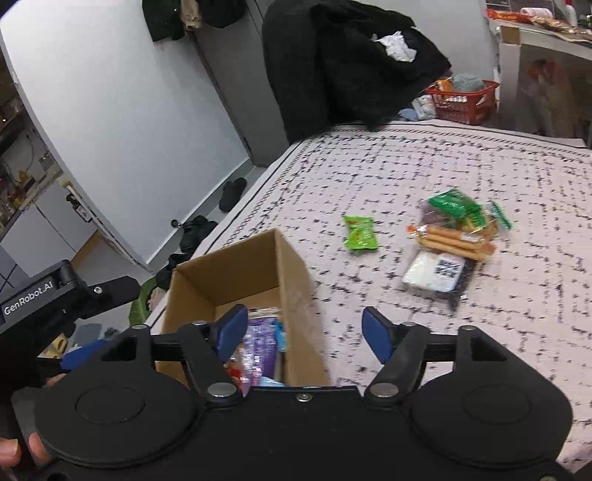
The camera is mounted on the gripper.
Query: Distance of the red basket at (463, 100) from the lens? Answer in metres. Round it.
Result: 0.44 metres
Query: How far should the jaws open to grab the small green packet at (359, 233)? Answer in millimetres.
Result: 38 millimetres
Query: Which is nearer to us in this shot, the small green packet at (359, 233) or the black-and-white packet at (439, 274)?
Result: The black-and-white packet
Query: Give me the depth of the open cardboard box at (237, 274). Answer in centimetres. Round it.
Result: 34 centimetres
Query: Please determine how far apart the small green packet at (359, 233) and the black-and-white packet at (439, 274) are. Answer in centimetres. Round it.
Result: 12 centimetres
